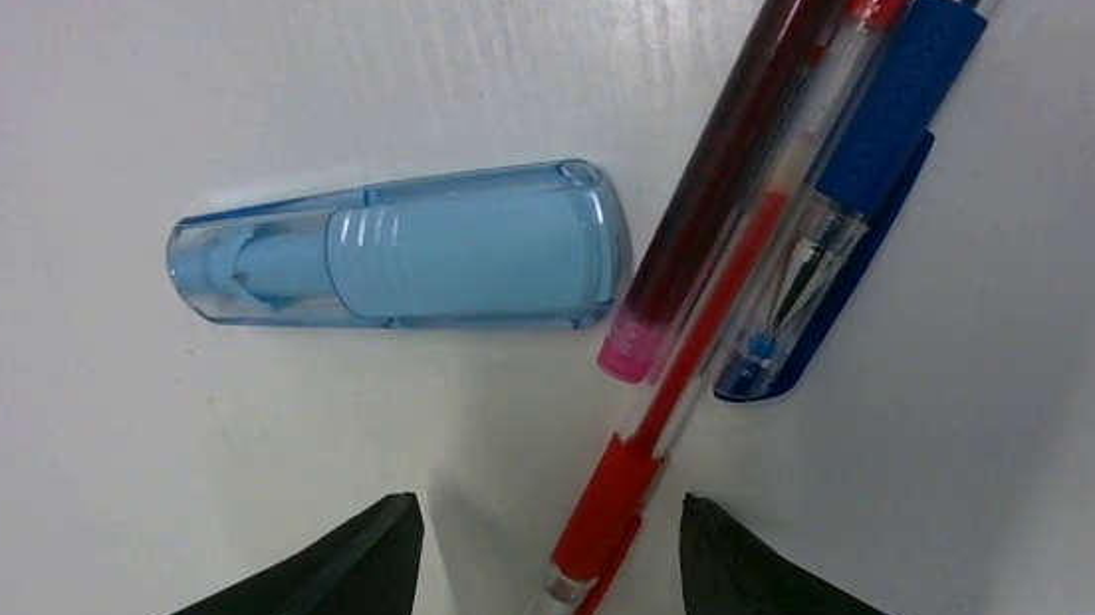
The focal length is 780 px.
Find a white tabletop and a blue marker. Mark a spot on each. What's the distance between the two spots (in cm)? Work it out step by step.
White tabletop: pixel (177, 62), depth ≈ 13.9 cm
Blue marker: pixel (403, 246), depth ≈ 13.0 cm
Difference across the image ≈ 5.6 cm
Depth difference = 13.9 − 13.0 = 0.9 cm
Total distance = √(difference across the image² + depth difference²) = √(5.6² + 0.9²) = 5.7 cm
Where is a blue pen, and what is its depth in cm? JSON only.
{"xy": [859, 183], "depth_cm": 11.5}
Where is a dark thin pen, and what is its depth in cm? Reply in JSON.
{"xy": [730, 133], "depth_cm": 11.6}
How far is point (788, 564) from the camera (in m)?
0.107
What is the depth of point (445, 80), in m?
0.129
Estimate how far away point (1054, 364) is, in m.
0.124
